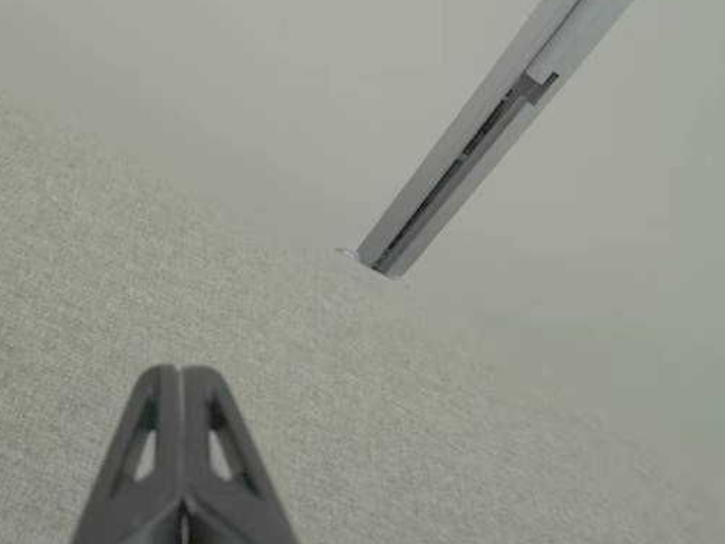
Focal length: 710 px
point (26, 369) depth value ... 0.217 m
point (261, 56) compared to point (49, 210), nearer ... point (49, 210)
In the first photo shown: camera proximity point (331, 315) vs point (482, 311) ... point (331, 315)
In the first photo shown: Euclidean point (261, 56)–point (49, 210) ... 0.486 m
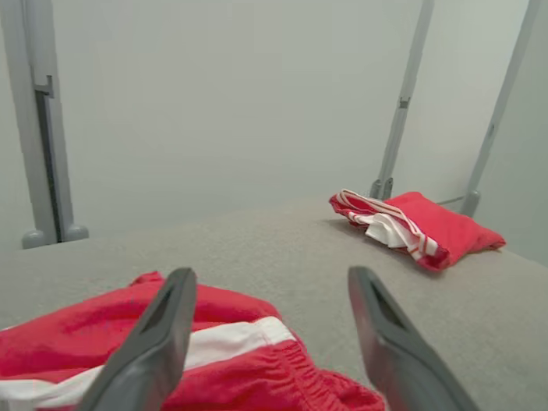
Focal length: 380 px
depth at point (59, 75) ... 0.652 m
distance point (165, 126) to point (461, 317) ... 0.648 m
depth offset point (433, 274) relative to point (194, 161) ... -0.440 m
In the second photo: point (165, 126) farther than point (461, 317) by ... 0.439 m
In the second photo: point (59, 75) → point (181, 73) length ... 0.216 m
